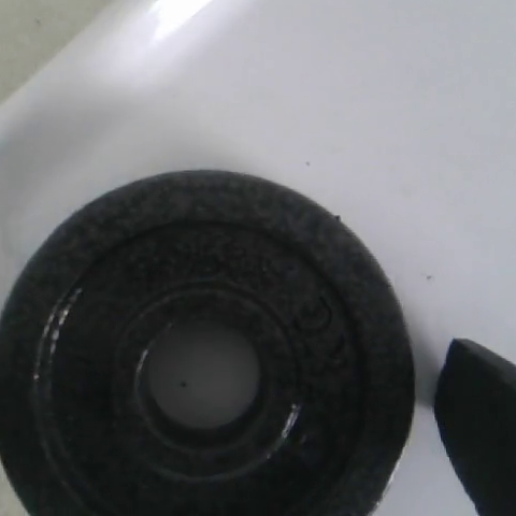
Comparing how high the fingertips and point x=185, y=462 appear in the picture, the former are higher.
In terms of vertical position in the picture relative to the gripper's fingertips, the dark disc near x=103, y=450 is further down.
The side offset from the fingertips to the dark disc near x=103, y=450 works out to 2.6 cm left.
